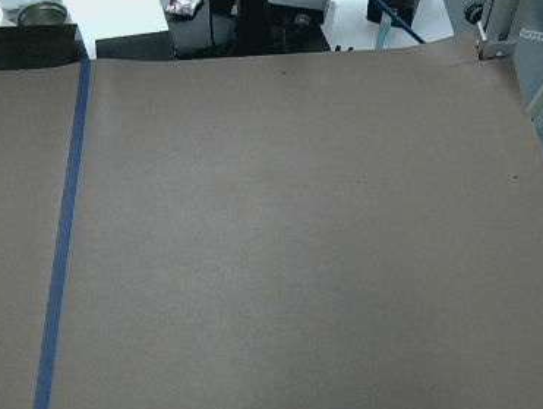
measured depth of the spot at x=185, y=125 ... 24 in.
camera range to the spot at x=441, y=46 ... 25 in.
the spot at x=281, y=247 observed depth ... 21 in.
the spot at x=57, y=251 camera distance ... 21 in.
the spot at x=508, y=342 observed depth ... 19 in.
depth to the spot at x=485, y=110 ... 23 in.
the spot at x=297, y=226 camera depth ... 21 in.
